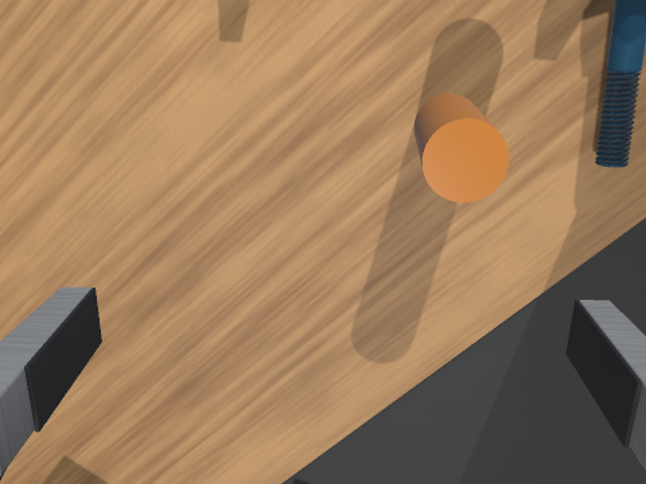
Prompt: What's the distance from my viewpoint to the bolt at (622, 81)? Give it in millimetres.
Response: roughly 226 millimetres

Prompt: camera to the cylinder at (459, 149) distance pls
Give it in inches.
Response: roughly 7.7 inches

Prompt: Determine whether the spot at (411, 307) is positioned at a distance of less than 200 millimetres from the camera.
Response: no

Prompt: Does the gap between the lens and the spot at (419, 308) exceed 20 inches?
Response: no

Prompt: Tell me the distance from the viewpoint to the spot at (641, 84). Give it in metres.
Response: roughly 0.240 metres

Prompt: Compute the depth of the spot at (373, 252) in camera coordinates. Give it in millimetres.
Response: roughly 272 millimetres

